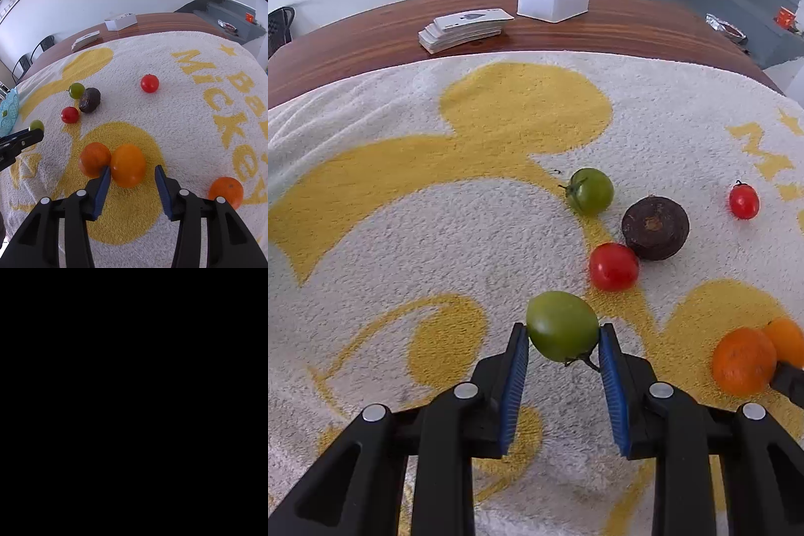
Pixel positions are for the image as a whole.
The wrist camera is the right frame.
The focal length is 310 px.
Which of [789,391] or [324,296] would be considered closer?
[789,391]

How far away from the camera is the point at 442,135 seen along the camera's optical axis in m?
0.220

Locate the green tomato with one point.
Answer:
(562, 332)

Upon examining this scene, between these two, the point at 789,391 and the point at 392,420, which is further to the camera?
the point at 789,391

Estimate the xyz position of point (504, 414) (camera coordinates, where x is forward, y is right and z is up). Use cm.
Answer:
(7.4, -0.9, -3.8)

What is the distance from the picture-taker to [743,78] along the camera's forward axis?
289mm

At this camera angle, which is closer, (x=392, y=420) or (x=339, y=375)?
(x=392, y=420)

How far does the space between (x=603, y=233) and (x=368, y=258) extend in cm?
15.0

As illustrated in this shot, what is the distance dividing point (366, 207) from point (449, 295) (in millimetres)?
95

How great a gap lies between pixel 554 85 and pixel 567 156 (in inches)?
3.79

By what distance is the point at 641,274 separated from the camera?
17.8 cm

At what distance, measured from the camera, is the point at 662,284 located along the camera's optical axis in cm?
17.5

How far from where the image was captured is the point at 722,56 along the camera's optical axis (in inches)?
13.65

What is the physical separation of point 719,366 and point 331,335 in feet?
0.738

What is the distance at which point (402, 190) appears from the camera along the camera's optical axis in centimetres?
19.7

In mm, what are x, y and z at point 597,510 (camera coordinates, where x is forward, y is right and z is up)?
(119, 28, -125)

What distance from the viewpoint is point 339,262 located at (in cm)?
17.3

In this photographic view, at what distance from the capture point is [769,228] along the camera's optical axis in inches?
7.80
